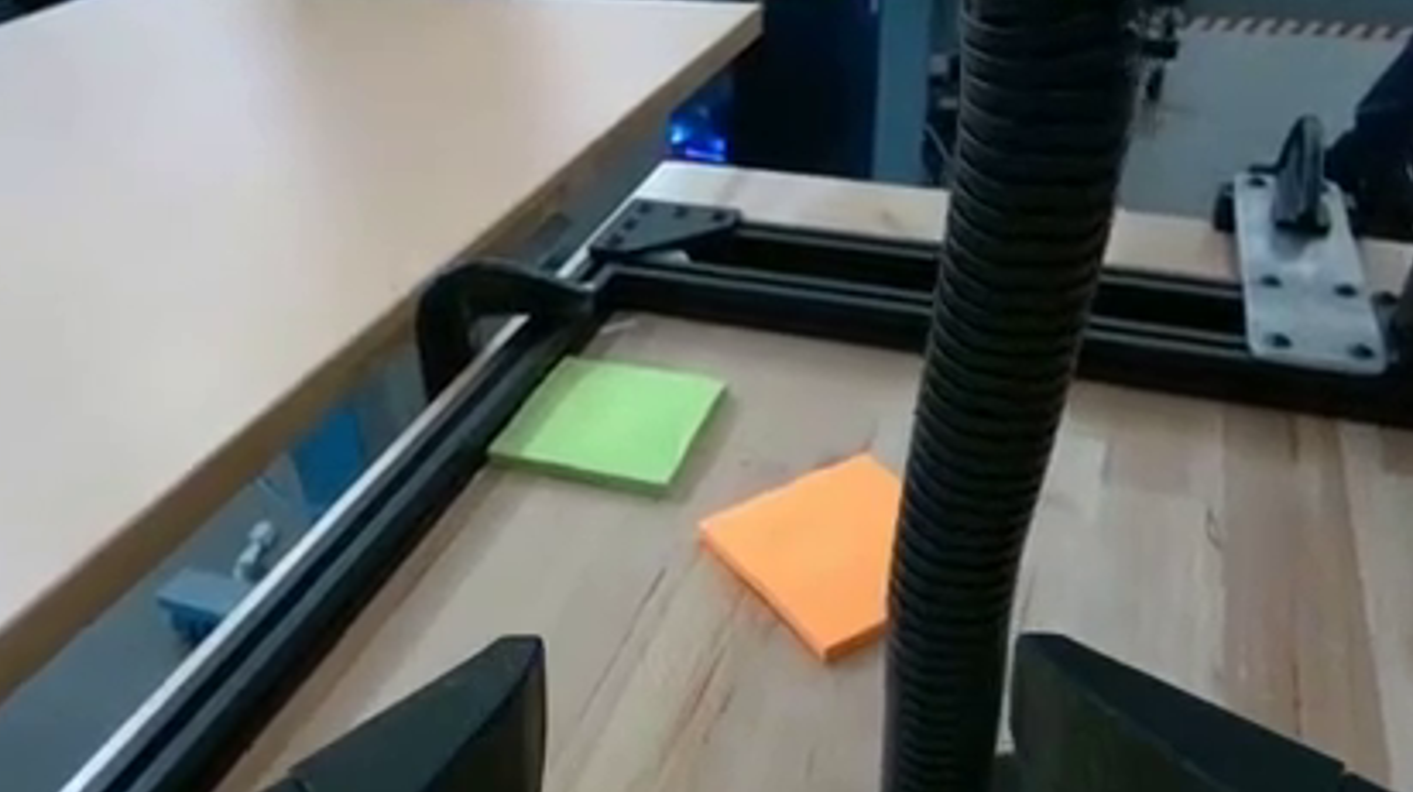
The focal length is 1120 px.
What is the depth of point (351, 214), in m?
0.689
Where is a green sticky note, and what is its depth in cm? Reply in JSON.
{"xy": [615, 420], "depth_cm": 45.3}
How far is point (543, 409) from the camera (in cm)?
45.9
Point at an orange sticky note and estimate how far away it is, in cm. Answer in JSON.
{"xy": [817, 553], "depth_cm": 38.2}
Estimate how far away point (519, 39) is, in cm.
97.4
